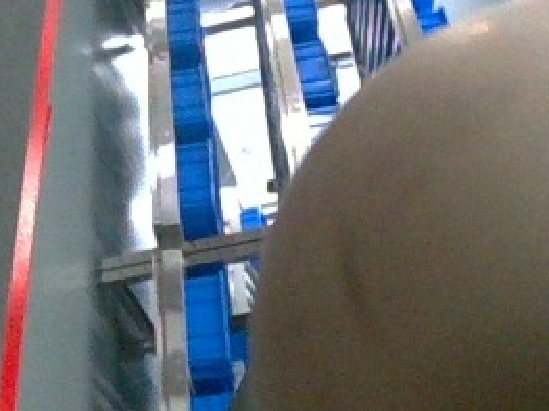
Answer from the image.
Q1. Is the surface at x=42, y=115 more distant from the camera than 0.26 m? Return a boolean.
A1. True

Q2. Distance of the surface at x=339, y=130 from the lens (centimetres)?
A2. Maybe 7.0 cm.

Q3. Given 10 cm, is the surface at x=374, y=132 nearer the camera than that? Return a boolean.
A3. True

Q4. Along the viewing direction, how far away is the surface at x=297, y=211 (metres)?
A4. The surface at x=297, y=211 sits about 0.070 m away.

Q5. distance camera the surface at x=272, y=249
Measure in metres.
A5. I'd say 0.072 m.

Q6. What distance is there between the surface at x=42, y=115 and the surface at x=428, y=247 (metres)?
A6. Approximately 0.600 m.

